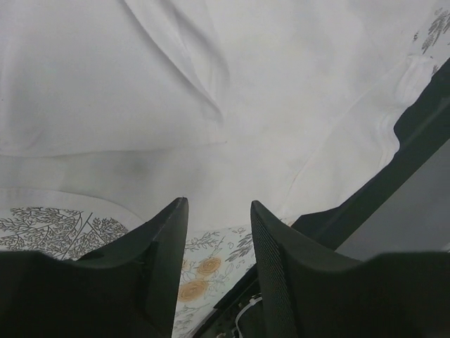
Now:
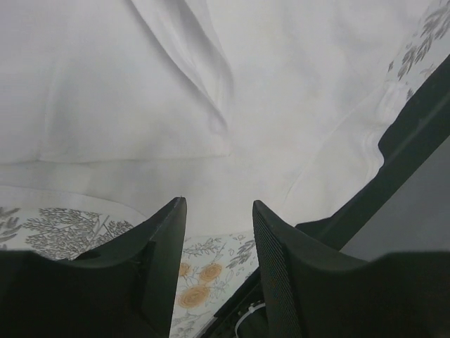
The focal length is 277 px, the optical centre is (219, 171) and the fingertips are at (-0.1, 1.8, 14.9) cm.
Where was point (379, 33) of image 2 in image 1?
out of view
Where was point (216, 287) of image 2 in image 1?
[215, 280]
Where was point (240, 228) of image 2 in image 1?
[239, 222]
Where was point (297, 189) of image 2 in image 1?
[303, 179]
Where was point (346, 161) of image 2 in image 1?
[357, 147]
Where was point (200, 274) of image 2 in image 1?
[198, 268]
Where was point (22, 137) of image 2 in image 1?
out of view
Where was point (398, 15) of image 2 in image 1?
out of view
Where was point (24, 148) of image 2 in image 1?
out of view
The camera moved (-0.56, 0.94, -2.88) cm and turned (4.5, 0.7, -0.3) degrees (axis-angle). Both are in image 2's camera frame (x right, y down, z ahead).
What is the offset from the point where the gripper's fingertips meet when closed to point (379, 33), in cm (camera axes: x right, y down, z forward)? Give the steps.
In image 1: out of view, so can't triangulate
Depth by eye ≈ 24.4 cm
Right of the camera ≈ 14.3 cm
Down from the camera ≈ -12.3 cm
From the fingertips = (right, down, depth) - fingertips = (14.3, -12.3, 24.4) - (-0.1, 1.8, 14.9) = (14.4, -14.1, 9.5) cm
Would the fingertips close on that exact spot? no
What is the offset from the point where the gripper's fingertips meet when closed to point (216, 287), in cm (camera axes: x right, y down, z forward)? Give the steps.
In image 1: (215, 280)
Lens distortion: small
With the camera's turn undone = (215, 280) rotated by (-4.5, -0.7, 0.3) degrees = (211, 306)
Shift in y = 306 - 287 = 19 px
Pixels from centre = 306 - 171 = 135 px
Depth = (focal length * move down - pixels from centre * move ahead) / shift = (277 * 0.94 - 135 * (-2.88)) / 19 = (260.38 - (-388.8)) / 19 = 649.18 / 19 = 34.2 cm
Right of the camera = (x - centre x) * depth / focal length = (216 - 219) * 34.2 / 277 = -0.4 cm
Down from the camera = (y - centre y) * depth / focal length = (287 - 171) * 34.2 / 277 = 14.3 cm
From the fingertips = (right, down, depth) - fingertips = (-0.4, 14.3, 34.2) - (-0.1, 1.8, 14.9) = (-0.3, 12.5, 19.3) cm
Would the fingertips close on that exact spot? no
